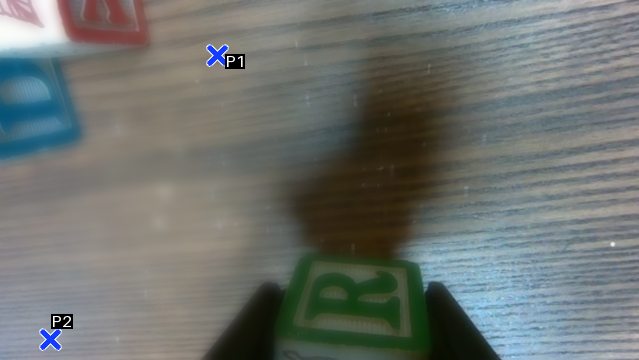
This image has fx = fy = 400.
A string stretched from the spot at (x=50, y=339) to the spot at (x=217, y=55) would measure 12 cm.
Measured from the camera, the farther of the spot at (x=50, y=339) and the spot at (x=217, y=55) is the spot at (x=50, y=339).
